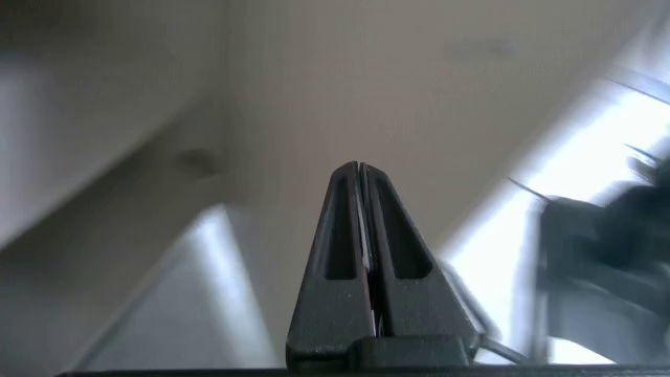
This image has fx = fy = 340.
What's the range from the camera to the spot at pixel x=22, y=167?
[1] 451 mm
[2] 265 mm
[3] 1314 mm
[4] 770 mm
[2] 265 mm
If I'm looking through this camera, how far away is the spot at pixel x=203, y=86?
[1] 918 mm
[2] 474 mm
[2] 474 mm
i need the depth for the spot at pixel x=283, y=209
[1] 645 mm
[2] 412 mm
[1] 645 mm
